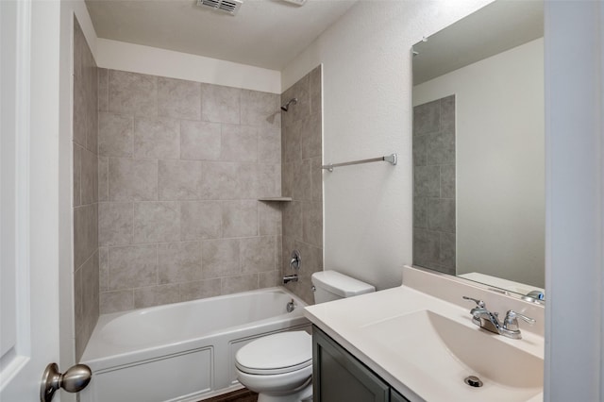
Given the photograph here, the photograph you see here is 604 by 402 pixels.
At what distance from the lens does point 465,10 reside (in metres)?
1.18

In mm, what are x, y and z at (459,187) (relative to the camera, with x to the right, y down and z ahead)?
(663, -58, 1244)

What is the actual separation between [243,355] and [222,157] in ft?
5.38

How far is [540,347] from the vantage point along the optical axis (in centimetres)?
85

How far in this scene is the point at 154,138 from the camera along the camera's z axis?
93.4 inches

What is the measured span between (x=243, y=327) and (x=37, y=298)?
1.65 meters

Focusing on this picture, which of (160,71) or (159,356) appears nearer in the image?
(159,356)

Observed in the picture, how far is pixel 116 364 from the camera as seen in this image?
5.55 feet

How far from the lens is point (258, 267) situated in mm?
2770

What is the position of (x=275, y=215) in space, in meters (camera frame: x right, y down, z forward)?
(-0.26, 0.14, 2.82)

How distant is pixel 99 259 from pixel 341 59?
88.4 inches

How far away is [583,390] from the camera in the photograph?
0.29 m

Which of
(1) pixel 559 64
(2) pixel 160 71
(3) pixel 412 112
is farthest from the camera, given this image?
(2) pixel 160 71

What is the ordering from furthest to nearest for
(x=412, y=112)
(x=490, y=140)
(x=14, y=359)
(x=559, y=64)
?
(x=412, y=112) → (x=490, y=140) → (x=14, y=359) → (x=559, y=64)

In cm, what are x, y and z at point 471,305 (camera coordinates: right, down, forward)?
(65, 40, 114)

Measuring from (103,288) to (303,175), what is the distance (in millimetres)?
1750

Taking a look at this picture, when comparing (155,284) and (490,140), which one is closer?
(490,140)

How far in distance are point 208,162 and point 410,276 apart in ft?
6.21

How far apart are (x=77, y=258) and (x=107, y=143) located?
39.7 inches

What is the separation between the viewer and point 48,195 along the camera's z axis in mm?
534

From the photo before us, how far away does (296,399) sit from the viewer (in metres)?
1.61

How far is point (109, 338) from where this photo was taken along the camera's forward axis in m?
2.05

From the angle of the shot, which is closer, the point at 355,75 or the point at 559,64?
the point at 559,64
